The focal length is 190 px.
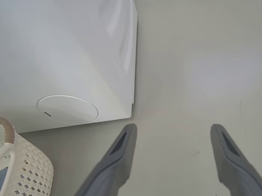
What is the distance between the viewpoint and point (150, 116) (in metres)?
0.404

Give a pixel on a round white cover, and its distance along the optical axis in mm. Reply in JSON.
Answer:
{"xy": [68, 109], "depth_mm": 370}

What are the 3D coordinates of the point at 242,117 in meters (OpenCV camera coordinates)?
(0.215, 0.040, 0.333)

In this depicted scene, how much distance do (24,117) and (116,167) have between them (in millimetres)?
380

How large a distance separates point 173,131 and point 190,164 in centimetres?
7.1

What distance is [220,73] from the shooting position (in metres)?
0.409

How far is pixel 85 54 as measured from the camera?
0.256 metres

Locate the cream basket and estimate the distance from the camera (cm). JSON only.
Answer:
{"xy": [26, 175], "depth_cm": 32.2}

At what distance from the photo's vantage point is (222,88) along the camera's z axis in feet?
1.266

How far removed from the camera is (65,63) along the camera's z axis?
0.890 ft

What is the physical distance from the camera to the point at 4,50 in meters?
0.261

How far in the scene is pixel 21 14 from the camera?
21.8 centimetres

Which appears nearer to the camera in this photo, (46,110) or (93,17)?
(93,17)

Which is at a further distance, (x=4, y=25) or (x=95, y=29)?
(x=95, y=29)

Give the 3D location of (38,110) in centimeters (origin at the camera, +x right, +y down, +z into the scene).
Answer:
(-16.6, 2.2, 37.6)

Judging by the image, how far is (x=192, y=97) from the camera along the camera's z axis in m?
0.397

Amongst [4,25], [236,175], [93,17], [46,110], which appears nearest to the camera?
[236,175]

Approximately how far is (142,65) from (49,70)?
261 millimetres

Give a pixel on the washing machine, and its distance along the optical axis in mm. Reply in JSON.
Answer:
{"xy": [30, 38], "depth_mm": 243}

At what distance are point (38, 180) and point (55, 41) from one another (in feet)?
0.790
